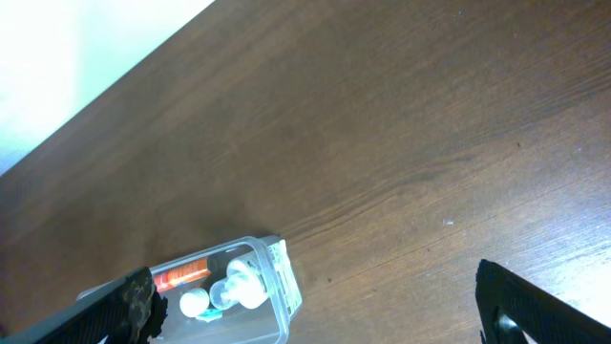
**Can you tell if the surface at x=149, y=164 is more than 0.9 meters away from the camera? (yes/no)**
no

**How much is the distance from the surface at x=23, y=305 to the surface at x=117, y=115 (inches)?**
about 17.6 inches

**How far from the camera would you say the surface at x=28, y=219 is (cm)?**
about 63.9 centimeters

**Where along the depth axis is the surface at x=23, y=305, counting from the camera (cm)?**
about 63.2 centimeters

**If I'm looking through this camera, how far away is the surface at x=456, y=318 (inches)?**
about 15.1 inches

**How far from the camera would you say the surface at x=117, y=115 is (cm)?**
about 57.4 centimeters

